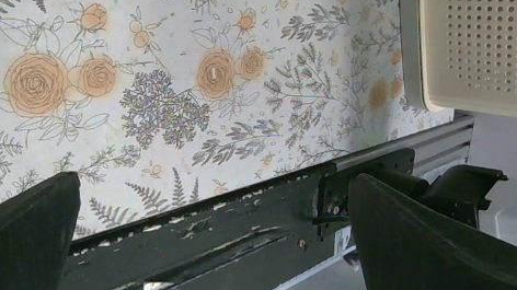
> Does the TCP fall short of the floral cloth seen at (36, 15) after 30 cm along its heading?
no
> left or right of the gripper, the floral cloth seen at (36, 15)?
left
